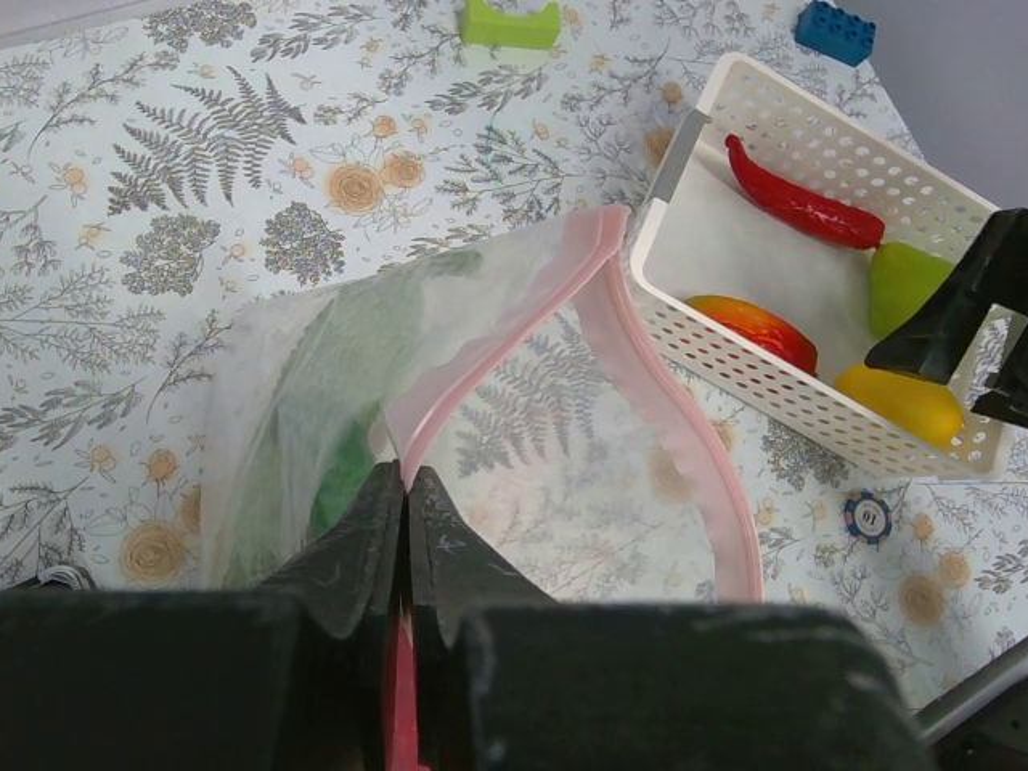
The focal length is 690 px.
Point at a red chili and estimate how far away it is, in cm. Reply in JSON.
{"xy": [839, 224], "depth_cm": 54.7}
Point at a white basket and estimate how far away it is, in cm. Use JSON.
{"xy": [715, 248], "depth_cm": 55.0}
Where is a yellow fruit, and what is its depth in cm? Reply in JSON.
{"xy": [914, 402], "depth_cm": 48.1}
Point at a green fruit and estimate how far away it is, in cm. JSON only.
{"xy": [909, 273], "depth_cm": 52.8}
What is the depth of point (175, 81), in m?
0.50
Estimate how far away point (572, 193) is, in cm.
54.1
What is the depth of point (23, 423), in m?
0.43
